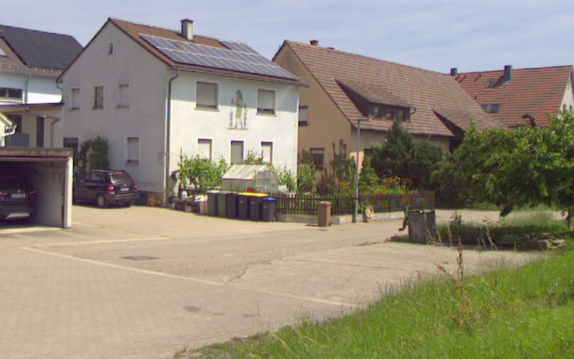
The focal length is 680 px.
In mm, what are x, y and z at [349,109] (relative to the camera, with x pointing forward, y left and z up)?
(45780, -3825, 4328)

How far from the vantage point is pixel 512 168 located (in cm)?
2014

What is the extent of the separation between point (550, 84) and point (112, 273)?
68.7 m

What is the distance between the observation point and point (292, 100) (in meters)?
40.3

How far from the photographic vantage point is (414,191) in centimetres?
3599

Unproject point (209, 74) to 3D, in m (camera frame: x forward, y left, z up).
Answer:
(34.59, 3.87, 5.11)

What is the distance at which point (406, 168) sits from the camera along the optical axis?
42.3 meters

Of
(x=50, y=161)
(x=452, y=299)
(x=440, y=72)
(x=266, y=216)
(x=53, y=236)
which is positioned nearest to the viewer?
(x=452, y=299)

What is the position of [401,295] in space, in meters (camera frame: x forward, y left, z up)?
(10.40, -1.56, -1.59)

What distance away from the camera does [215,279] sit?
13.0 metres

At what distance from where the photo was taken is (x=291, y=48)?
48037 millimetres

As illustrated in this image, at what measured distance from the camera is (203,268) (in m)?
14.2

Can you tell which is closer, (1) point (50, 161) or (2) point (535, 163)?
(2) point (535, 163)

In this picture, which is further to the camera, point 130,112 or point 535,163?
point 130,112

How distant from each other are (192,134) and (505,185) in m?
16.7

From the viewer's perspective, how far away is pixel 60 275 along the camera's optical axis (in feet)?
40.5

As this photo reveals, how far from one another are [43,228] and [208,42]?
21.1 m

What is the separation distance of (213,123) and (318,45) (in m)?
17.9

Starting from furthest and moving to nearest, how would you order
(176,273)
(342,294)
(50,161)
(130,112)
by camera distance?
(130,112)
(50,161)
(176,273)
(342,294)

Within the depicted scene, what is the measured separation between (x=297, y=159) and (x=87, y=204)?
13215 millimetres

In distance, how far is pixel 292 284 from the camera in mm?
12666

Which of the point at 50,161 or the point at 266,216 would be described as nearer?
the point at 50,161

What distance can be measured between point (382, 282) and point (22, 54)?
34.1 metres
